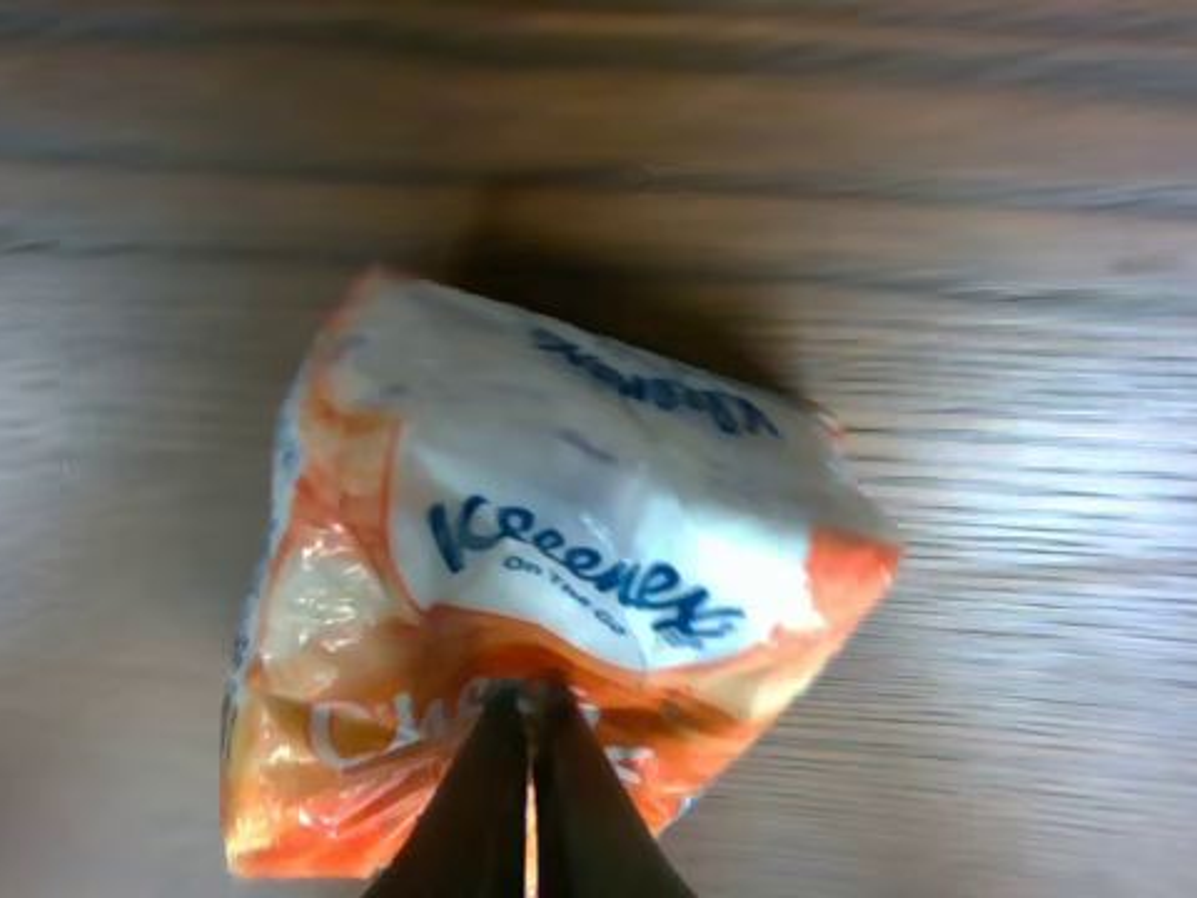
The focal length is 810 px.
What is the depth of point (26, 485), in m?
0.106
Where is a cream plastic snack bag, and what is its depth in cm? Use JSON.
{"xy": [574, 512], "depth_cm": 7.3}
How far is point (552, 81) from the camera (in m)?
0.071
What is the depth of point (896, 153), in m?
0.070
